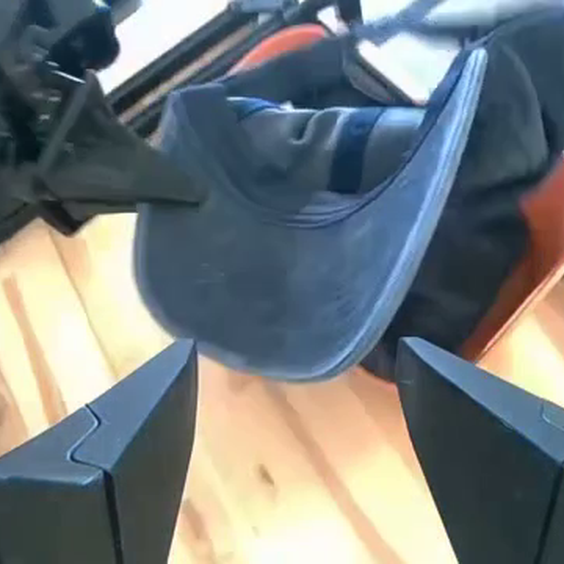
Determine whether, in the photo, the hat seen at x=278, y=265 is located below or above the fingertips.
above
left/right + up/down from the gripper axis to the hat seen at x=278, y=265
3 mm left; 20 mm down
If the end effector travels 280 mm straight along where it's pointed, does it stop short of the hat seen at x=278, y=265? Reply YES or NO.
NO
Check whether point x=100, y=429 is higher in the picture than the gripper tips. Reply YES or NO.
NO
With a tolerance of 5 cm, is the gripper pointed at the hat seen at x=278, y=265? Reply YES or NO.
YES
